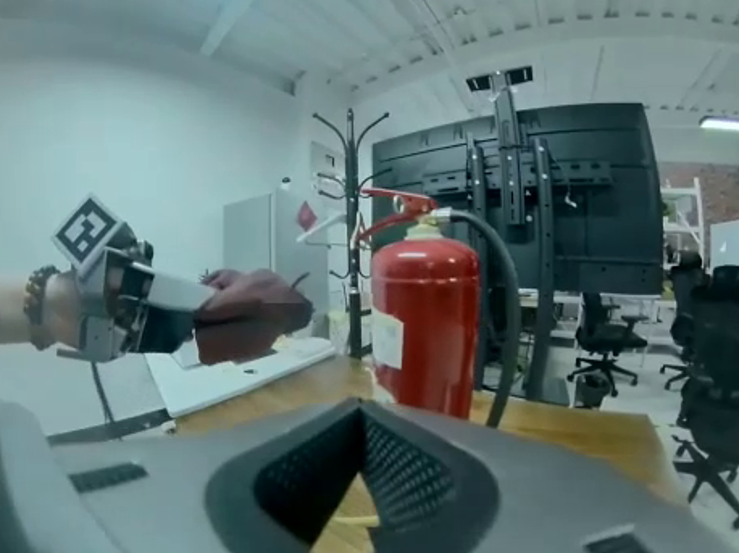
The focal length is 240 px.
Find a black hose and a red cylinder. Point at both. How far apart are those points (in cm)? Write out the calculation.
Black hose: pixel (509, 358), depth ~ 22.2 cm
Red cylinder: pixel (425, 281), depth ~ 22.8 cm
Gap in the image plane ~ 12.3 cm
Depth gap = 22.8 - 22.2 = 0.6 cm
Total distance = sqrt(gap in the image plane**2 + depth gap**2) = sqrt(12.3**2 + 0.6**2) = 12.3 cm
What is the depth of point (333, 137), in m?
2.24
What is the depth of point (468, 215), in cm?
24.2
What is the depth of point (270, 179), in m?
1.88
